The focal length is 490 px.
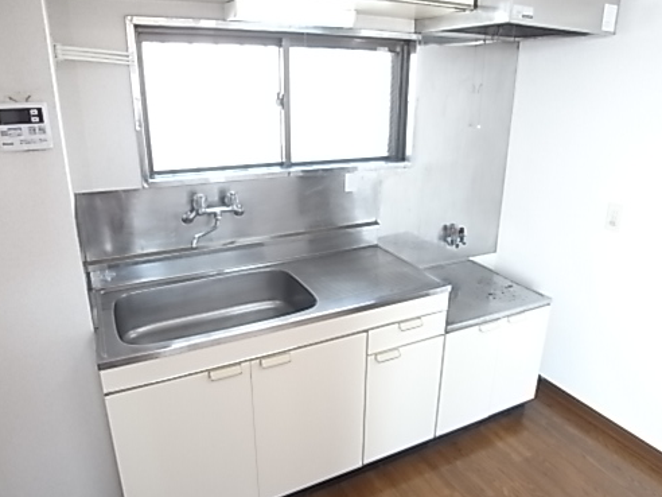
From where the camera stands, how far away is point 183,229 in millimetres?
1949

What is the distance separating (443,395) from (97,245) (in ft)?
5.01

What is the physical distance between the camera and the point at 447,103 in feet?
7.74

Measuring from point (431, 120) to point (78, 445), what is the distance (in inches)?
77.6

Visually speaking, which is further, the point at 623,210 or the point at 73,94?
the point at 623,210

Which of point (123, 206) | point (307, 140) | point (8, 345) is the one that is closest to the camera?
point (8, 345)

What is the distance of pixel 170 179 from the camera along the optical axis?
1.88 meters

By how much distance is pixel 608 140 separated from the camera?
211cm

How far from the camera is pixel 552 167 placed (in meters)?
2.40

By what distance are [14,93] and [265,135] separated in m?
0.95

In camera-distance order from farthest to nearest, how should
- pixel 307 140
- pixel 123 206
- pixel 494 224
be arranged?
pixel 494 224 > pixel 307 140 > pixel 123 206

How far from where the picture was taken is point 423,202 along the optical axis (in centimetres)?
246

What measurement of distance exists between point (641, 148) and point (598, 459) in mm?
1386

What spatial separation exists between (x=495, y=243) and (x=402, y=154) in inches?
34.5

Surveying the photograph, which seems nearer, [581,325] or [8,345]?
[8,345]

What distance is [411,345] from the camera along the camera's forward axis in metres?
1.94

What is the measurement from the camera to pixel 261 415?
170 cm

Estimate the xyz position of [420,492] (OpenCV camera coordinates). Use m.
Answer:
(0.37, 1.00, 1.99)

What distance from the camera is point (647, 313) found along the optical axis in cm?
208

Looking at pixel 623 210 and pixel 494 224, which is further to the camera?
pixel 494 224

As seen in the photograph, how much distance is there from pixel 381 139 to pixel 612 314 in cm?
137

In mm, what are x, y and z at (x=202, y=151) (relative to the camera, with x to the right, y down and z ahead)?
(-521, -395, 1994)

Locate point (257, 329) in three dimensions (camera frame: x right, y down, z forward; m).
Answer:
(-0.24, 0.26, 1.59)
